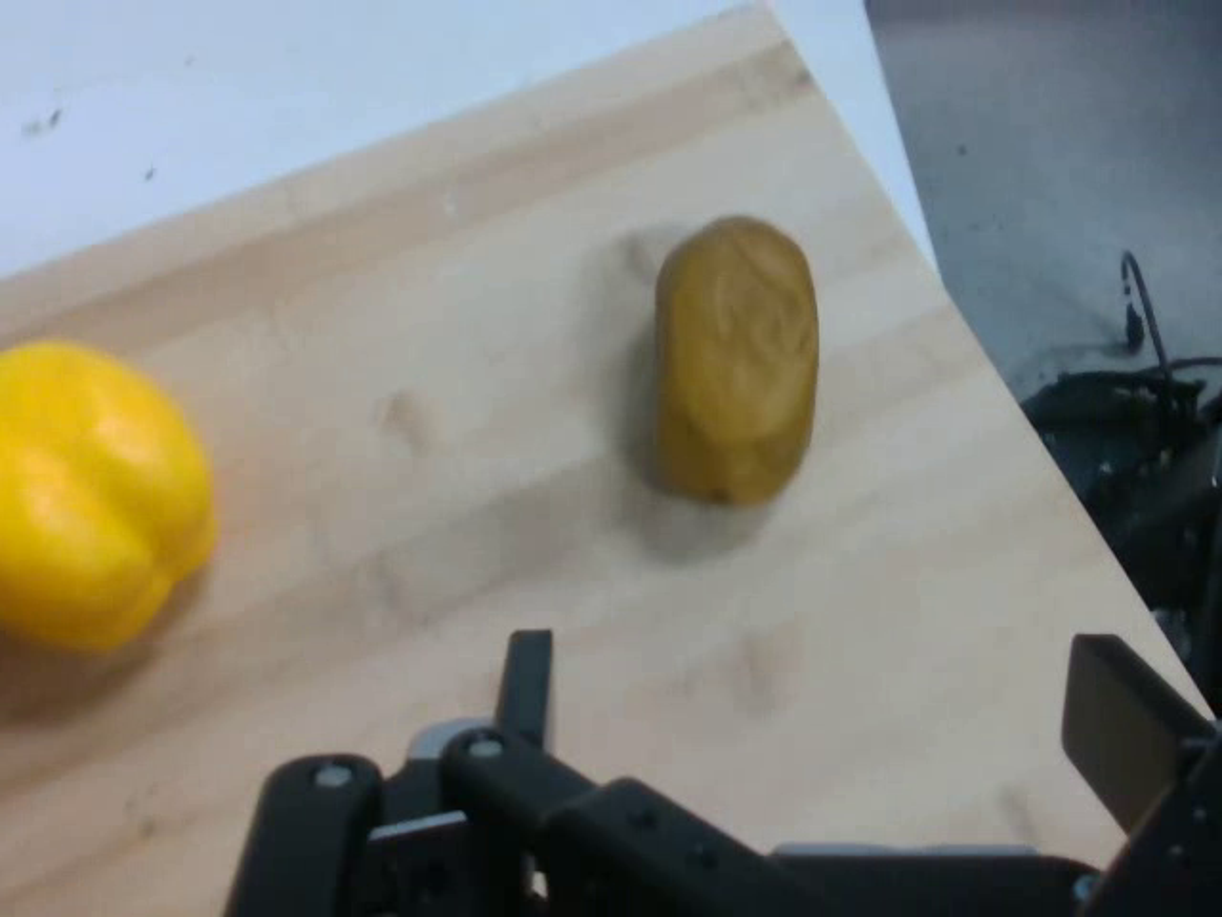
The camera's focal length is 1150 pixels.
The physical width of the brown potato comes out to 46 millimetres.
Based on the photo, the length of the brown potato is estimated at 89 millimetres.
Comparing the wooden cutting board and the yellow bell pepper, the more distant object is the wooden cutting board.
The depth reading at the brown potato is 327 millimetres.
